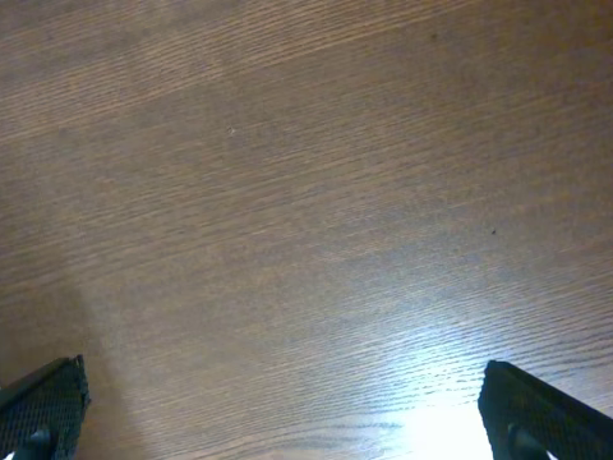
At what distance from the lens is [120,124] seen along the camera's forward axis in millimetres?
269

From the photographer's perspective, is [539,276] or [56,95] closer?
[56,95]

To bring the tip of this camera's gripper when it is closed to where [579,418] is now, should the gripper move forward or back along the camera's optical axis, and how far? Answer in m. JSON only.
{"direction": "back", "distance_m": 0.026}

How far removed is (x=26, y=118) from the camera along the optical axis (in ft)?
0.86

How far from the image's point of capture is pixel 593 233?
1.015 ft

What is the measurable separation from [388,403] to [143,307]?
191 millimetres

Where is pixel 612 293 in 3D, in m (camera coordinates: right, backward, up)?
(0.223, -0.316, -0.046)

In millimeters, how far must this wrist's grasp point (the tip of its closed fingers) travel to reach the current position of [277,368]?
214

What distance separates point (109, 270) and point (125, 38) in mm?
156

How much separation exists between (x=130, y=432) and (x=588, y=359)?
0.34m

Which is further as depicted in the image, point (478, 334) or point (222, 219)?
point (478, 334)

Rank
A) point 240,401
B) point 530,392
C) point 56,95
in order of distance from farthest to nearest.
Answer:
point 240,401 > point 56,95 > point 530,392

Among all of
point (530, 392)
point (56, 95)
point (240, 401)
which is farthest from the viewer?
point (240, 401)

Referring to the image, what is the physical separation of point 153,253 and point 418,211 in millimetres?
186

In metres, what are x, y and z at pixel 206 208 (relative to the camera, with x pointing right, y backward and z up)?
(-0.069, -0.281, 0.014)

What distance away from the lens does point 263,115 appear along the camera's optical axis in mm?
278

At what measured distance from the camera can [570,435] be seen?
0.227ft

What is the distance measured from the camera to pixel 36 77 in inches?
10.28

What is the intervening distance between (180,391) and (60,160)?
0.18 metres

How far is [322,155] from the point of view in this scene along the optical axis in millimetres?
285

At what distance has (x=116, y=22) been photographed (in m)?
0.26

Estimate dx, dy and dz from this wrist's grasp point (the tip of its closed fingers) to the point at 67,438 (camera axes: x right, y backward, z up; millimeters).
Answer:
(-45, 10, -10)

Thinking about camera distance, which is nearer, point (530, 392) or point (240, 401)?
point (530, 392)

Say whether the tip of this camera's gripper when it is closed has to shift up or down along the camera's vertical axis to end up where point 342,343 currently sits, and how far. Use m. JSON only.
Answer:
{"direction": "down", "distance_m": 0.047}

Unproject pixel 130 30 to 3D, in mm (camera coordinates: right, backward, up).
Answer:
(-116, -264, 132)

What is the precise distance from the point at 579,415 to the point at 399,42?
265 millimetres

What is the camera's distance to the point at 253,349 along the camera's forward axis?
29.4 cm
